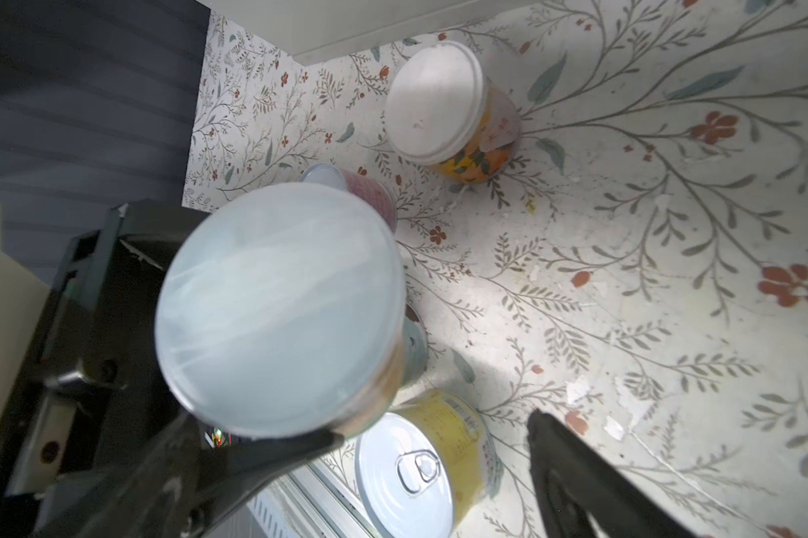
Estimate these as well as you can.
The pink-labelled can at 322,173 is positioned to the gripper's left.
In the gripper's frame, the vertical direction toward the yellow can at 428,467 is down.
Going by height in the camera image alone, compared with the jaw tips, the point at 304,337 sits higher.
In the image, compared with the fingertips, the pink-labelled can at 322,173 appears higher.
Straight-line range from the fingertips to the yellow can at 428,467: 13.0 cm.
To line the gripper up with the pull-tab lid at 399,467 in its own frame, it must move 12.4 cm down.
